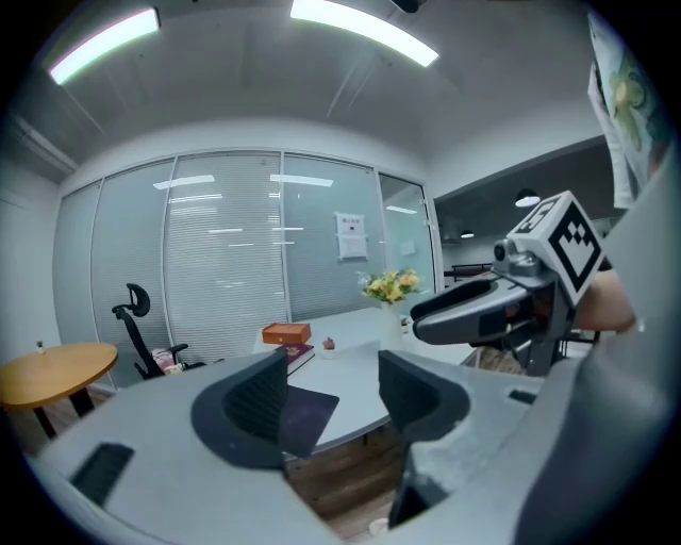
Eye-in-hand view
| closer to camera (the surface at (281, 252) vs the surface at (380, 260)) | the surface at (281, 252) |
| the surface at (469, 212) distance to camera | 7.3 ft |
| camera-to-surface at (403, 144) distance | 7.0 ft |
| estimated depth of the surface at (439, 253) | 7.4 ft |
